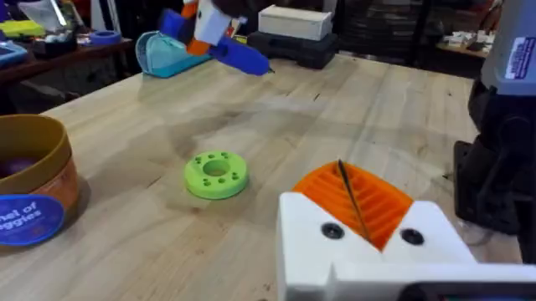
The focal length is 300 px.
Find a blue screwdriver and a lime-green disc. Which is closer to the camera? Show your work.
Blue screwdriver: at (239, 53), depth ≈ 48.5 cm
Lime-green disc: at (215, 175), depth ≈ 43.3 cm
Comparison: 43.3 < 48.5
Closer to the camera: lime-green disc
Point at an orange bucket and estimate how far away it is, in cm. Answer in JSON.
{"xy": [29, 189], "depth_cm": 29.7}
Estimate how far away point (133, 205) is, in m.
0.388
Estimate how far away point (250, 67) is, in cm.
50.7
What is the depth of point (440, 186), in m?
0.442
